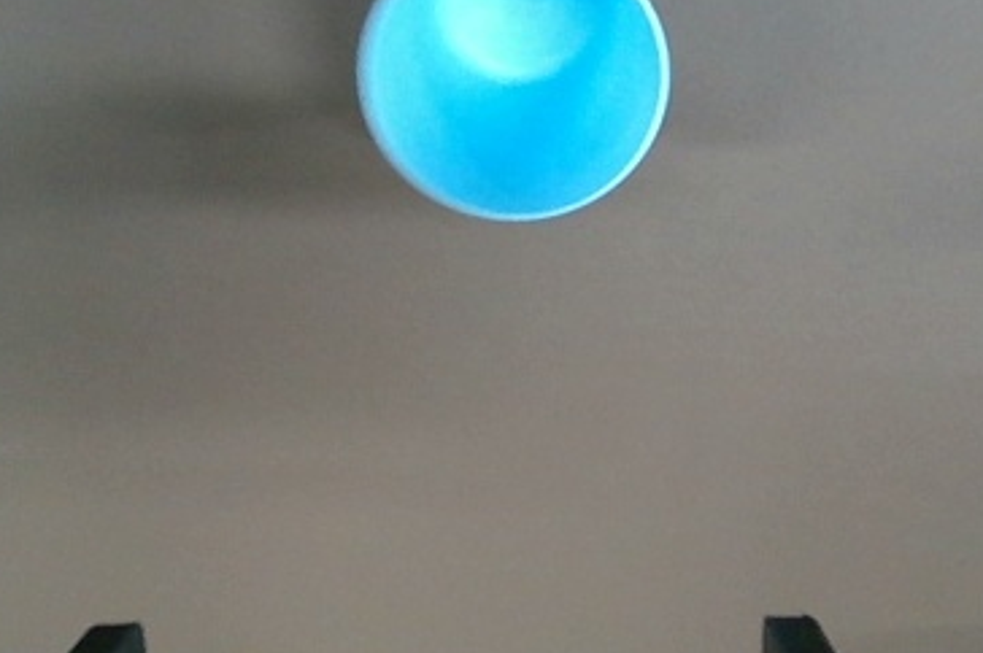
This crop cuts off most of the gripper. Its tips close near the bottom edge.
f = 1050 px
How far is the cup from the end effector fingertips, in centimeters? 21.6 cm
